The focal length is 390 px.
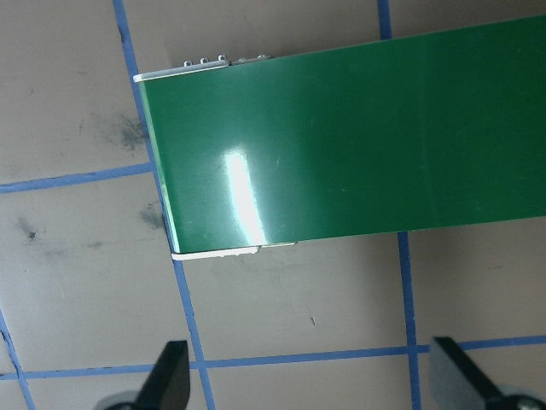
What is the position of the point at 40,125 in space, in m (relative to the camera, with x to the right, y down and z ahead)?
(-0.248, -0.081, 0.410)

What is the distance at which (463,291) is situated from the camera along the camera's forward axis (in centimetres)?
40.4

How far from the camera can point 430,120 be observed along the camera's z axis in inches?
11.98

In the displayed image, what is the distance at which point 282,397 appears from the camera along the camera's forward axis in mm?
459

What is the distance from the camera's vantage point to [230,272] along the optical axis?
0.43 m

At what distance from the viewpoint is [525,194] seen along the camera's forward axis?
12.15 inches

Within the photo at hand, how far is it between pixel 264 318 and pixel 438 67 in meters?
0.30

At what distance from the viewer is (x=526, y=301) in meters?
0.40

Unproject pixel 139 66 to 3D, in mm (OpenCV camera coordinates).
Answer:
(-135, -133, 384)

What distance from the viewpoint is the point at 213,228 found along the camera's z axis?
1.126 ft

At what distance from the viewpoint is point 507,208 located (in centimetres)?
31.2

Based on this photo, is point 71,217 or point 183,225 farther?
point 71,217

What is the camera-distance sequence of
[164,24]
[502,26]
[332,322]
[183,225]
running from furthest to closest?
[332,322] → [164,24] → [183,225] → [502,26]

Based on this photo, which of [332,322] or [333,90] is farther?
[332,322]

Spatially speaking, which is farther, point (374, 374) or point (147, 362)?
point (147, 362)

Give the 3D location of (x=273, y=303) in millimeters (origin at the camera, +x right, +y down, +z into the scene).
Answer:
(-5, 110, 431)

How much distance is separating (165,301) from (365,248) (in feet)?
0.75

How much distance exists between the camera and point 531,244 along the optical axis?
385 mm

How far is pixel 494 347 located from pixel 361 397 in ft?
0.51

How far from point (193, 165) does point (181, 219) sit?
1.94 inches

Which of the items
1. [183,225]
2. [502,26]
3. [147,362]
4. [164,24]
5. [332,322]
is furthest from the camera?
[147,362]

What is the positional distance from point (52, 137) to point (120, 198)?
9.4 cm

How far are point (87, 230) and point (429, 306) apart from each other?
1.237 feet
